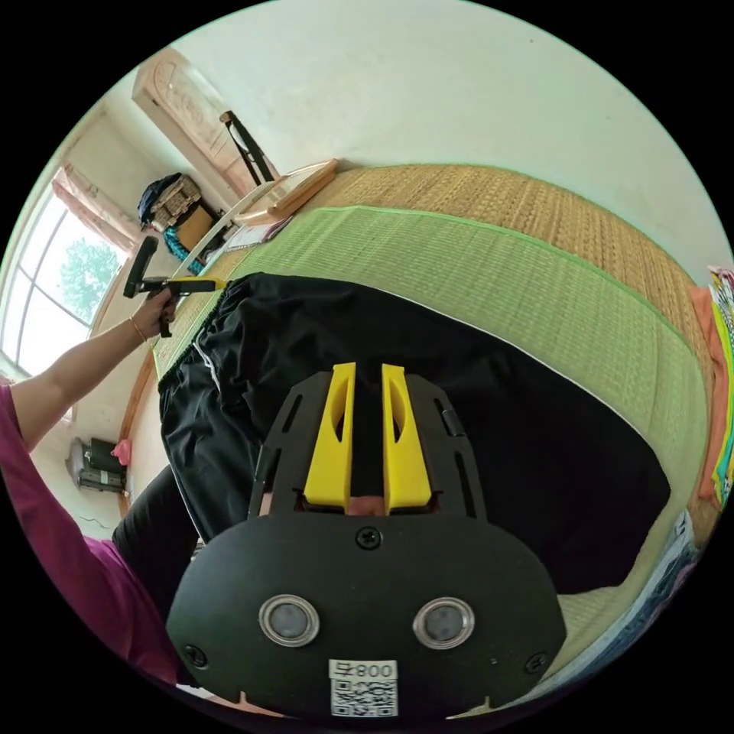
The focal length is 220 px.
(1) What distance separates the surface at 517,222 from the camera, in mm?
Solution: 265mm
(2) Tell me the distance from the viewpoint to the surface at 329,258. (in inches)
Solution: 15.0in
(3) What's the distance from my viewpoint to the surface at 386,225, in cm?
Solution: 36.4cm
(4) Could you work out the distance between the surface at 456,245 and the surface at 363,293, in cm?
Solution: 17.1cm
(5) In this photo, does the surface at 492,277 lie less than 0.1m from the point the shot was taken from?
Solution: nope
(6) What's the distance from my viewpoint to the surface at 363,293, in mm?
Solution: 303mm
